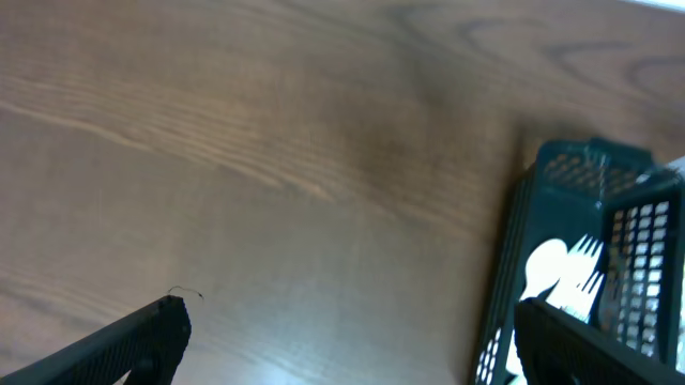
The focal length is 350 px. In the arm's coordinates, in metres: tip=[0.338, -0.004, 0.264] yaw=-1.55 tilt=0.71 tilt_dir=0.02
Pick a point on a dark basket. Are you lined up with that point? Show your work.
Dark basket: at (593, 190)
Spot straight below the gripper: (341, 292)
Gap right in the picture ~ 0.258 m
Gap up in the picture ~ 0.105 m
Picture right, in the arm's axes = (cos(yaw), sin(yaw)) = (cos(-1.55), sin(-1.55)) = (0.021, -1.000)
Picture up, in the arm's axes = (-sin(yaw), cos(yaw)) = (1.000, 0.021)
Move = gap right * picture right + gap up * picture up = 0.258 * (0.021, -1.000) + 0.105 * (1.000, 0.021) = (0.110, -0.256) m
Target = tip + move = (0.338, -0.004) + (0.110, -0.256) = (0.448, -0.260) m
Distance to move = sqrt(0.110**2 + (-0.256)**2) = 0.279 m
Lined up (within 0.02 m)? 0.279 >= 0.02, so no
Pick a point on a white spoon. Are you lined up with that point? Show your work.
White spoon: at (546, 263)
Spot straight below the gripper: (341, 292)
Gap right in the picture ~ 0.210 m
Gap up in the picture ~ 0.032 m
Picture right, in the arm's axes = (cos(yaw), sin(yaw)) = (cos(-1.55), sin(-1.55)) = (0.021, -1.000)
Picture up, in the arm's axes = (-sin(yaw), cos(yaw)) = (1.000, 0.021)
Move = gap right * picture right + gap up * picture up = 0.210 * (0.021, -1.000) + 0.032 * (1.000, 0.021) = (0.036, -0.209) m
Target = tip + move = (0.338, -0.004) + (0.036, -0.209) = (0.374, -0.213) m
Distance to move = sqrt(0.036**2 + (-0.209)**2) = 0.212 m
Lined up (within 0.02 m)? 0.212 >= 0.02, so no
